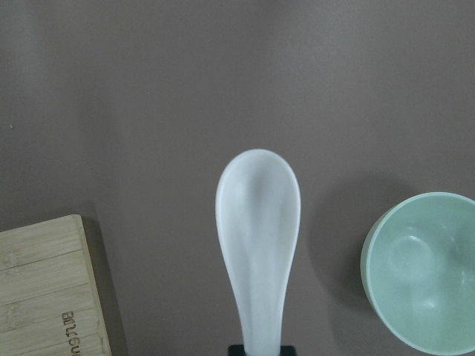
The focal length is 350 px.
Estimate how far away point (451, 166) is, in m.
0.358
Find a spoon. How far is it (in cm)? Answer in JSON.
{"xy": [257, 194], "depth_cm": 21.0}
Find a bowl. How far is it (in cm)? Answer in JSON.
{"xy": [418, 254], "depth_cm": 33.6}
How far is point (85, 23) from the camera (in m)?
0.355
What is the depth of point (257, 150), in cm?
32.1
